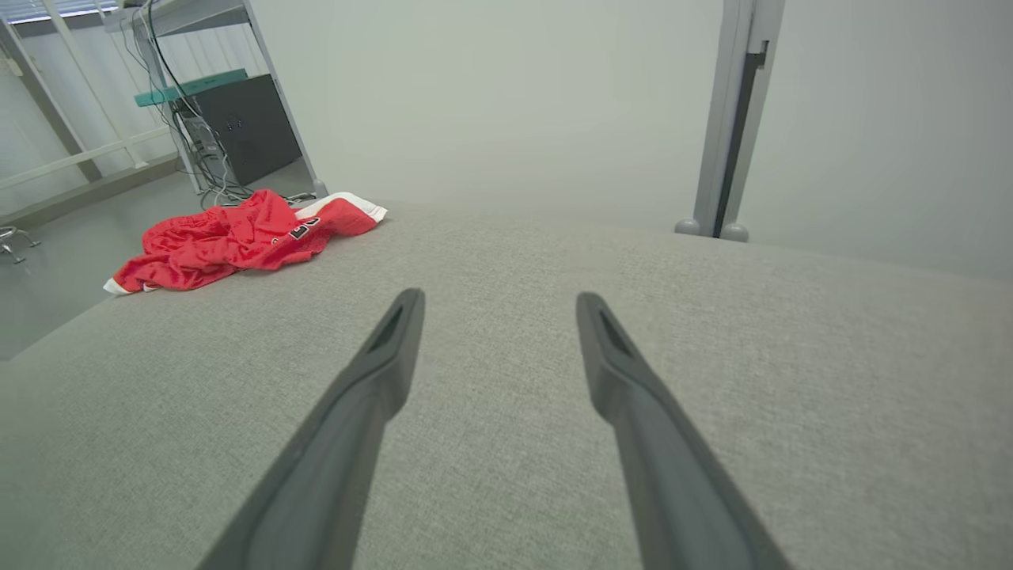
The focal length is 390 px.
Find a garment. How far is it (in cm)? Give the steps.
Location: (238, 238)
Endpoints: (115, 274), (357, 204)
Apparent span = √((357 - 115)² + (274 - 204)²) = 252 px
Physical span ≈ 29.1 cm
Distance = focal length · physical span / apparent span = 390 · 29.1 / 252 = 45.0 cm
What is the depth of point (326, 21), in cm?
78.1
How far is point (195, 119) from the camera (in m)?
1.81
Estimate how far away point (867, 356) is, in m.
0.22
